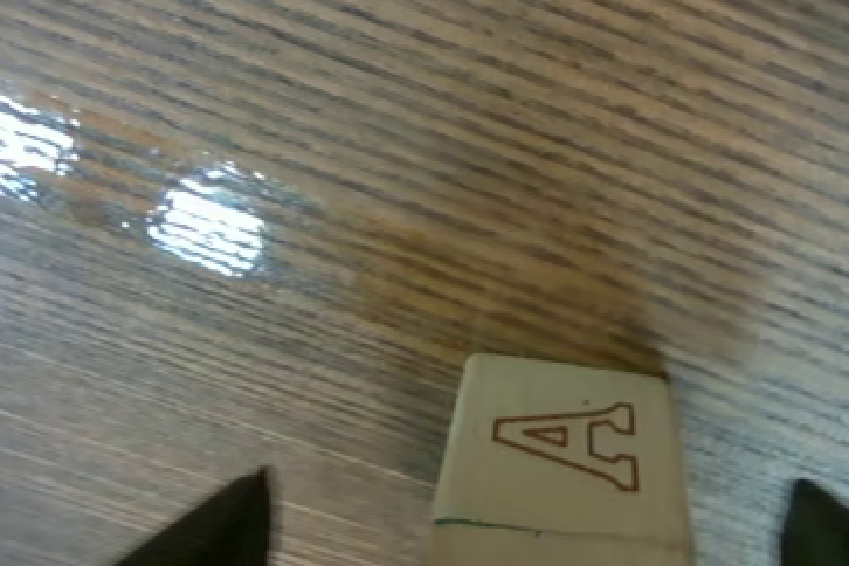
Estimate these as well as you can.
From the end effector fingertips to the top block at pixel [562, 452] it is 1.0 centimetres.
